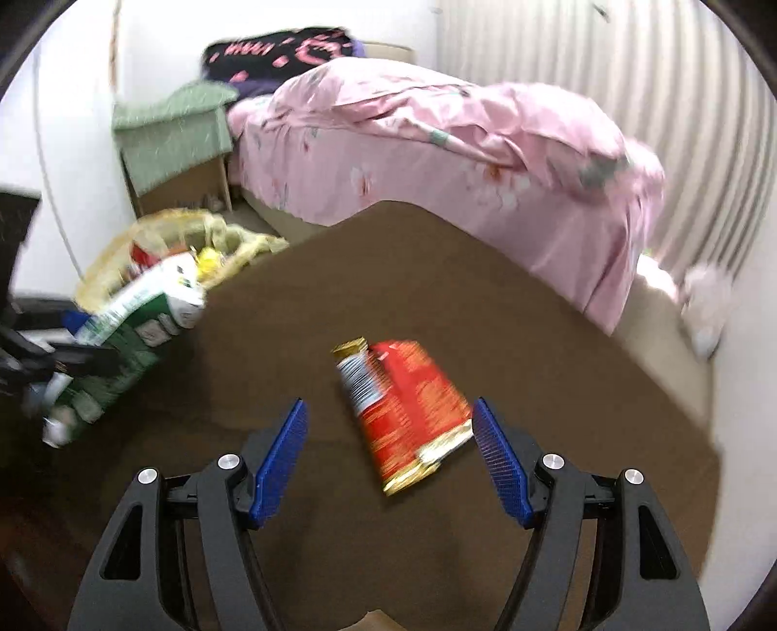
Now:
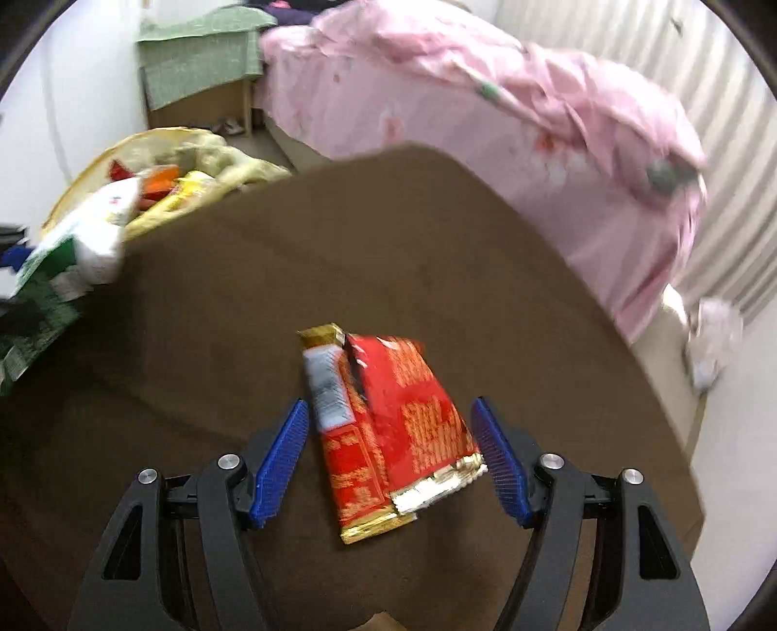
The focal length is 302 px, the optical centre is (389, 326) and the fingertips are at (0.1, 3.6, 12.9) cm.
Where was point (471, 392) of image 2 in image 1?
[472, 393]
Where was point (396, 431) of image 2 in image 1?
[413, 403]
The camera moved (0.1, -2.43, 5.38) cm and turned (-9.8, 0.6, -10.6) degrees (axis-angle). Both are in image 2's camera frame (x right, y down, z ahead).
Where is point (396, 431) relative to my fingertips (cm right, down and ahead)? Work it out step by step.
Same point in image 1: (413, 403)
Lens distortion: small
Without the rotation = (413, 403) rotated by (9.8, -0.6, 10.6) degrees = (400, 353)
Parallax in y = 353 − 431 = -78 px
Pixels from centre = 353 − 326 = 27 px
Depth = (focal length × move down − pixels from centre × move ahead) ÷ parallax = (302 × (-2.43) − 27 × 5.38) ÷ (-78) = (-733.86 − 145.26) ÷ (-78) = -879.12 ÷ (-78) = 11.3 cm
Right of the camera ≈ 0.3 cm
Down from the camera ≈ 4.1 cm
Offset = (right, down, depth) − fingertips = (0.3, 4.1, 11.3) − (0.1, 3.6, 12.9) = (0.2, 0.5, -1.6) cm
Between the fingers? yes
